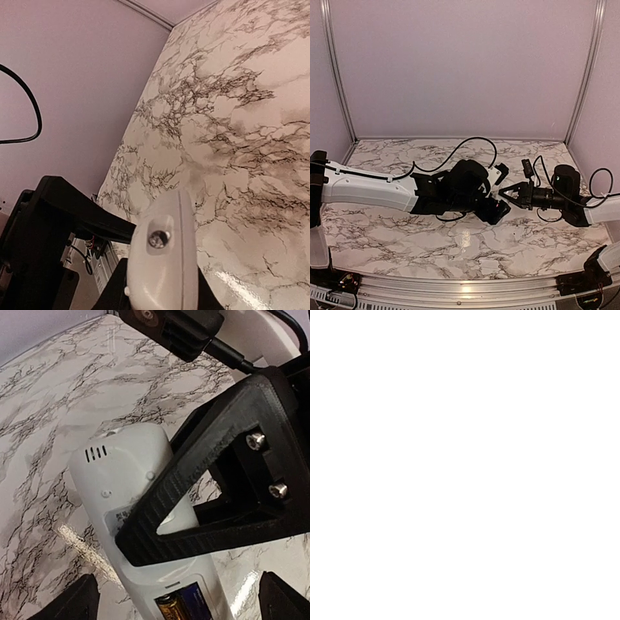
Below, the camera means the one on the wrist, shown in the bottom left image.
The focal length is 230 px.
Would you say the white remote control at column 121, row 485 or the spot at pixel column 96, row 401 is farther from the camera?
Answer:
That's the spot at pixel column 96, row 401.
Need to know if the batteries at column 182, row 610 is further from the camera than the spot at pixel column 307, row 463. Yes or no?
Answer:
Yes
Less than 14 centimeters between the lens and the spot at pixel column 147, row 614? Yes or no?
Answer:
Yes
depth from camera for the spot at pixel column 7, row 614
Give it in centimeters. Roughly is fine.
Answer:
Roughly 18 centimeters.
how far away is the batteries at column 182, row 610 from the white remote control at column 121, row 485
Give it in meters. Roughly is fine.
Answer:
0.07 meters
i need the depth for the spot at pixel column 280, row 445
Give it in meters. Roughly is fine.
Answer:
About 0.07 meters.
